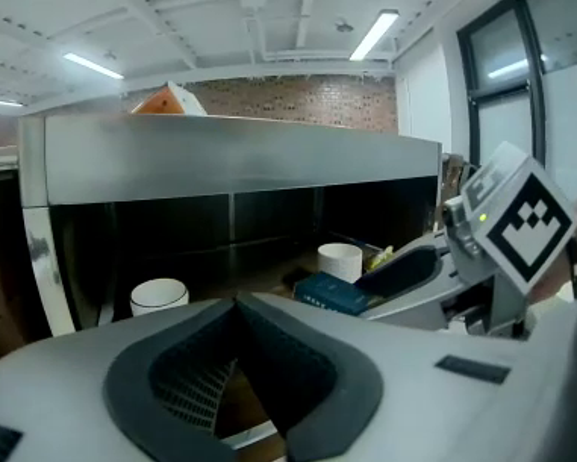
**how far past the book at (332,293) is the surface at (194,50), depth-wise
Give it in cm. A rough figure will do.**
Roughly 250 centimetres.

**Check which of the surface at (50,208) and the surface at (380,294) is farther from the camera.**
That would be the surface at (380,294).

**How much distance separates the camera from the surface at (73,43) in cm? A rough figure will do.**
The camera is 158 centimetres from the surface at (73,43).

